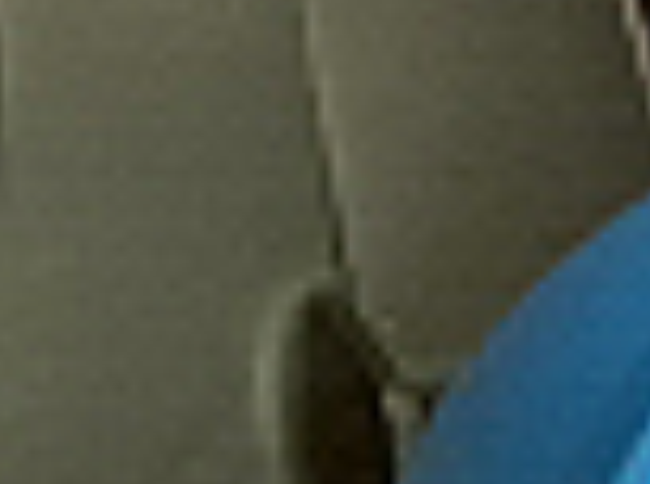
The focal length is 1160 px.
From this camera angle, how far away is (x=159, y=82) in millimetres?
449

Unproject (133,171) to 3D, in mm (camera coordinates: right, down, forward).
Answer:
(-73, -27, 437)

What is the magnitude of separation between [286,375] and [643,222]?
1.000 feet

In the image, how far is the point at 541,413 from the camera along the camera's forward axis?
0.396ft

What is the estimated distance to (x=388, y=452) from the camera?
1.419ft

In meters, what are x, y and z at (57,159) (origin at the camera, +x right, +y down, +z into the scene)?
(-0.101, -0.031, 0.428)

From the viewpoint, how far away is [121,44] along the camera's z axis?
0.448 m

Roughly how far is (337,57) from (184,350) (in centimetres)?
16.8

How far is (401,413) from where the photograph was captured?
423 mm

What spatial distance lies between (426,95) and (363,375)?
15.3 centimetres

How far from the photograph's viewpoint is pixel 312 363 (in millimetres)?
435

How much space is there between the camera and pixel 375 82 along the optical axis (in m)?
0.527

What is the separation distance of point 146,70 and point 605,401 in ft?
1.187

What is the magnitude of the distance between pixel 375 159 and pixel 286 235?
8.3 centimetres

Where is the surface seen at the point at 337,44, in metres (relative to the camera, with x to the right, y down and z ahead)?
(0.004, -0.088, 0.527)

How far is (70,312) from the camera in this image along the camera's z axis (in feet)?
1.362

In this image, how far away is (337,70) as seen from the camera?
1.714ft
